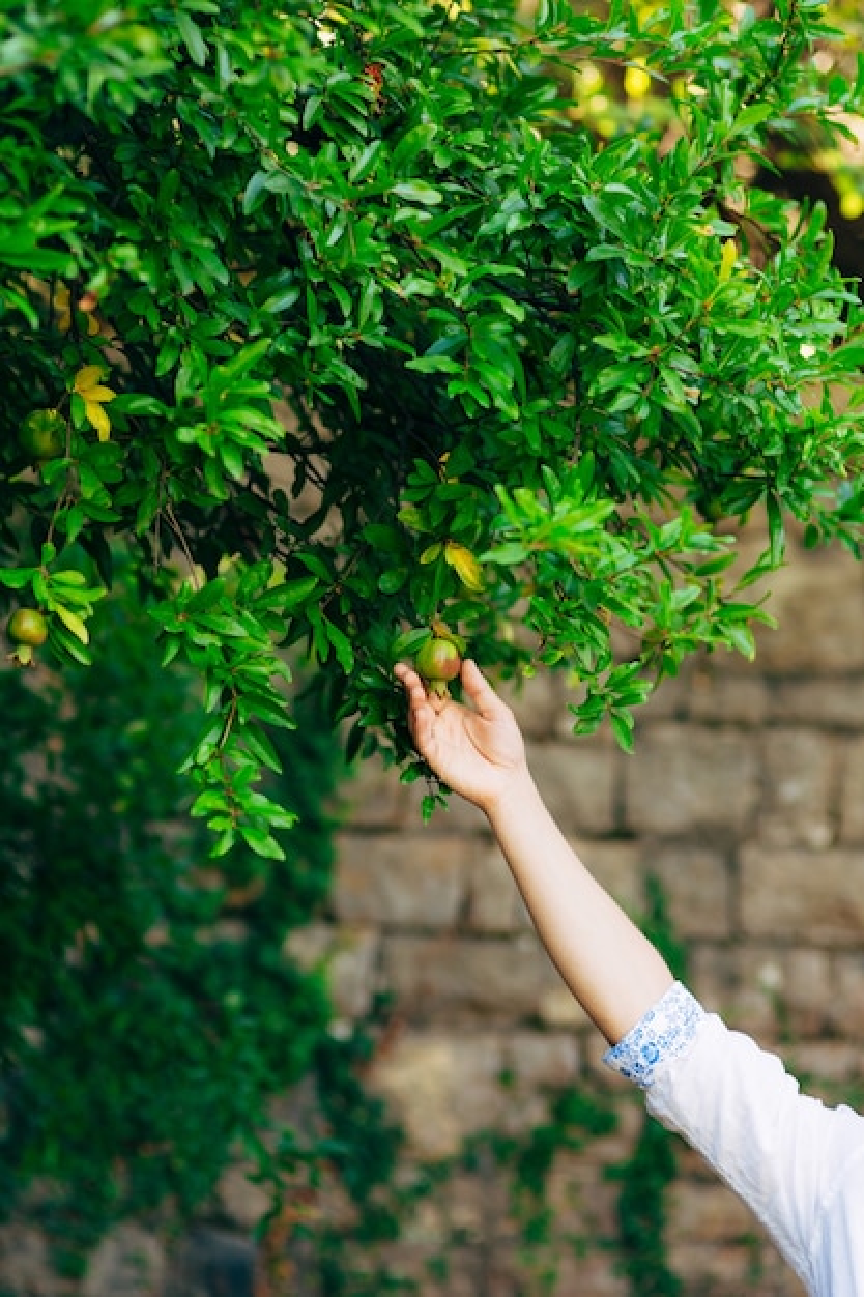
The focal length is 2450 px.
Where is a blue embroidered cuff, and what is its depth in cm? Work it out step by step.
Position in the image: (657, 1036)
Edge pixels: (622, 1074), (693, 997)
Size in pixels = √((693 - 622)² + (1074 - 997)²) = 105 px
Real size ≈ 10.7 cm
Depth = focal length × real size / size in pixels = 2450 × 10.7 / 105 = 249.7 cm
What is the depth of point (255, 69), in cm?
203.3
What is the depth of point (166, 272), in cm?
214.2
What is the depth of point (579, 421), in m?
2.297
